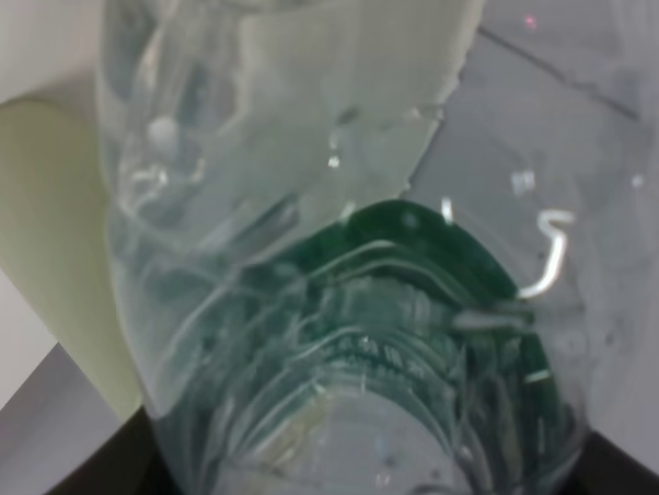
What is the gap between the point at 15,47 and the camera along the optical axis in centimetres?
21.5

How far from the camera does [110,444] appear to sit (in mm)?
98

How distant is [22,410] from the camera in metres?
0.290

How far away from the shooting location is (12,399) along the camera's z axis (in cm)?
28.1

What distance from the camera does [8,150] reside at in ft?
0.728

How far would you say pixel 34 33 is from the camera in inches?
8.57

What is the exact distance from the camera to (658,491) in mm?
84

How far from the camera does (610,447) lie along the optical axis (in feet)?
0.322
